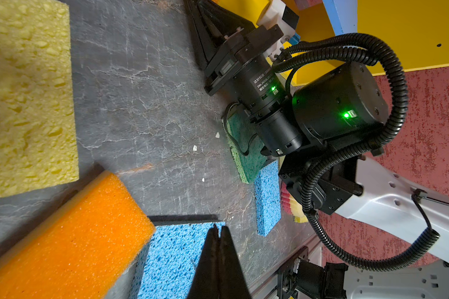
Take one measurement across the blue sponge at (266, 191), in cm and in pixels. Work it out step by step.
Real size ≈ 12.1 cm
Edges: (265, 166), (269, 231)
Size in the image = √((269 - 265)² + (231 - 166)²) = 65 px
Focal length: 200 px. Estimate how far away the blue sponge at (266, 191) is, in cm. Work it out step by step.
Distance = focal length × real size / size in the image = 200 × 12.1 / 65 = 37.2 cm
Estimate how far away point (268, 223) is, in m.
0.382
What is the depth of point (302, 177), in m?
0.220
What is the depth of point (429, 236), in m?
0.189
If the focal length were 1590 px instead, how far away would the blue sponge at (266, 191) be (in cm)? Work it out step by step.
Distance = focal length × real size / size in the image = 1590 × 12.1 / 65 = 296.0 cm
